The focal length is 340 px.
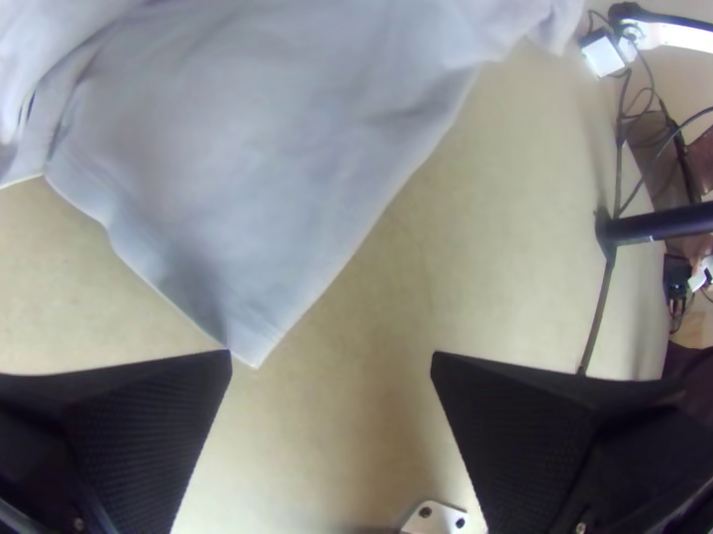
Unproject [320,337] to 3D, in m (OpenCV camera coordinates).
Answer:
(-0.016, 0.032, 0.149)

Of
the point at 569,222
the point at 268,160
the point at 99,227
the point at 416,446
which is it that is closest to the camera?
the point at 99,227

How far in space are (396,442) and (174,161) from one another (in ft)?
0.57

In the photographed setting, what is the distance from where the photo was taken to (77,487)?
0.03 meters

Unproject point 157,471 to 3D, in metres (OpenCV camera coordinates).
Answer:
(-0.045, 0.047, 0.058)

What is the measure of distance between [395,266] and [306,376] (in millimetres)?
68

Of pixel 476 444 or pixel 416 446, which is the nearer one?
pixel 476 444

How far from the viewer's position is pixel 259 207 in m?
0.14

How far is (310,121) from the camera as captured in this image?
0.16 metres

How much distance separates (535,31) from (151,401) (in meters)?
0.42

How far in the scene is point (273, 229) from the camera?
14.5cm

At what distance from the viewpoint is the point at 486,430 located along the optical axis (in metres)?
0.07

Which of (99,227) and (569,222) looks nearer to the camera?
(99,227)

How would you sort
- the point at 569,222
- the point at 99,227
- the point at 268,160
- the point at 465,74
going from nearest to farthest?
the point at 99,227, the point at 268,160, the point at 465,74, the point at 569,222

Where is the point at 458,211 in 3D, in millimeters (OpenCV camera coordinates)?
(60, -33, 192)

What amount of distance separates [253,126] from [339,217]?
0.06 meters

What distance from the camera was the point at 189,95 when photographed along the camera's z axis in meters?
0.13

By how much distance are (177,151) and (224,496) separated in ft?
0.52

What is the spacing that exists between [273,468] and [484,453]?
10.2cm

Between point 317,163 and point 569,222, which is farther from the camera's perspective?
point 569,222

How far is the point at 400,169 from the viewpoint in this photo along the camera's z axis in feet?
0.58

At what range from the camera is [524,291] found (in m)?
0.21

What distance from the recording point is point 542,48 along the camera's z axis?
0.29 meters
